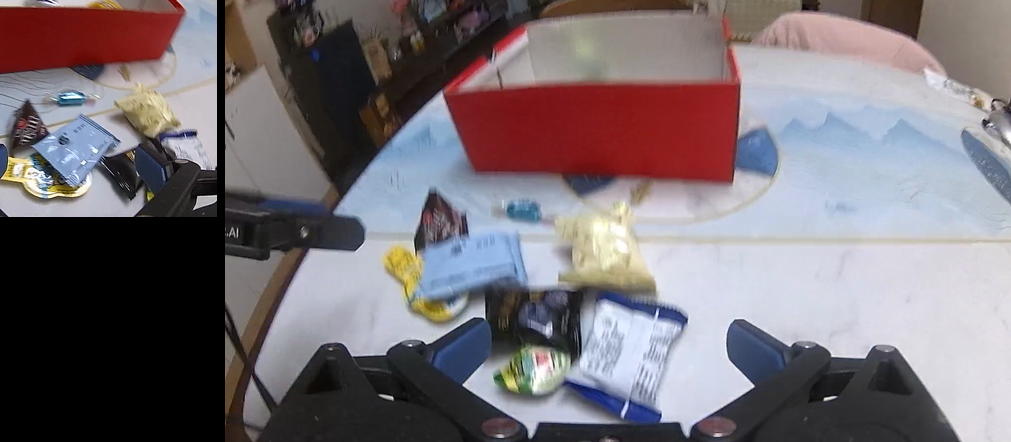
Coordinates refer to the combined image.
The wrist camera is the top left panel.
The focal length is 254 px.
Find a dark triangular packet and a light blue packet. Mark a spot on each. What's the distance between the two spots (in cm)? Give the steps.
Dark triangular packet: at (26, 128), depth ≈ 25.7 cm
Light blue packet: at (76, 148), depth ≈ 26.1 cm
Gap across the image ≈ 5.7 cm
Depth gap = 26.1 - 25.7 = 0.4 cm
Distance = sqrt(gap across the image^2 + depth gap^2) = sqrt(5.7^2 + 0.4^2) = 5.7 cm
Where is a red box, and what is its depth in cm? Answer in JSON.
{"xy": [81, 38], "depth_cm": 33.3}
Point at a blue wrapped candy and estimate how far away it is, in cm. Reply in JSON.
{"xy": [70, 98], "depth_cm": 32.4}
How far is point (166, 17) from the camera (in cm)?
33.8
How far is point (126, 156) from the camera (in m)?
0.266
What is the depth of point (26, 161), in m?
0.256
